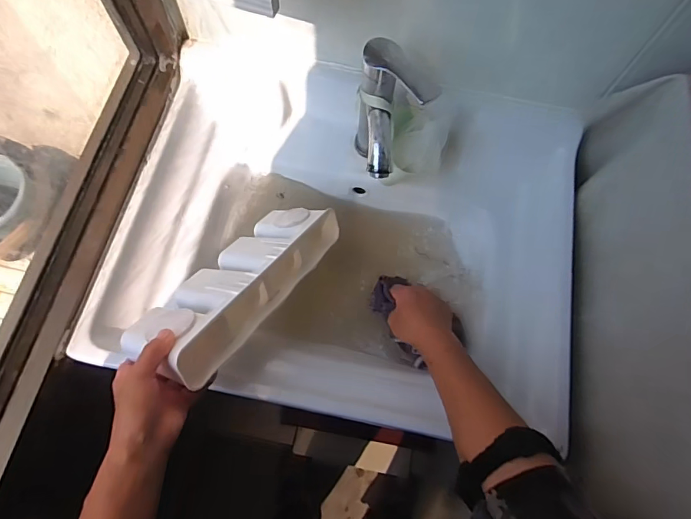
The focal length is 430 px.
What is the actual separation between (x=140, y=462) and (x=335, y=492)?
102.0 centimetres

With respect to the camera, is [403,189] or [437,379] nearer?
[437,379]

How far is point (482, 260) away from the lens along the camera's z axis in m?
0.633

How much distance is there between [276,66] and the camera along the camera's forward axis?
65.6cm

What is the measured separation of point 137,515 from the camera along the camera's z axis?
14.27 inches

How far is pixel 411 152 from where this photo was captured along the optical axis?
0.590m

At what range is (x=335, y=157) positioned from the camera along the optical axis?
27.20 inches

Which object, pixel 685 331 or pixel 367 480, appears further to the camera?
pixel 367 480

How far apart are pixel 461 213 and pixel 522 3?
27.9cm

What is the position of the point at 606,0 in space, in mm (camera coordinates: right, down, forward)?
(295, -293, 488)

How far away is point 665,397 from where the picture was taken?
0.420 meters

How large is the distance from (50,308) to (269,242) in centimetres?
27.1

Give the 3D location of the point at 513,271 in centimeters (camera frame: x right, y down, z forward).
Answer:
(23.8, 1.6, 61.2)

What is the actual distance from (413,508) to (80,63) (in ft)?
3.946

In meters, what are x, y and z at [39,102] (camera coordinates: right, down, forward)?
(-0.670, -0.344, 0.945)

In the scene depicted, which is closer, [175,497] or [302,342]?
[302,342]

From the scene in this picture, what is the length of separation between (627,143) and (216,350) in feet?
1.874

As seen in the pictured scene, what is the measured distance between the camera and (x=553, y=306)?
1.870 feet

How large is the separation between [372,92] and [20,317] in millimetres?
497

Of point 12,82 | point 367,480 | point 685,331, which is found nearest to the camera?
point 685,331

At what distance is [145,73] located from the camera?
633 millimetres

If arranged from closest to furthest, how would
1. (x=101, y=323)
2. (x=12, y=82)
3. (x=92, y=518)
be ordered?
1. (x=92, y=518)
2. (x=101, y=323)
3. (x=12, y=82)

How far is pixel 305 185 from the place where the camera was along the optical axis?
69.8cm
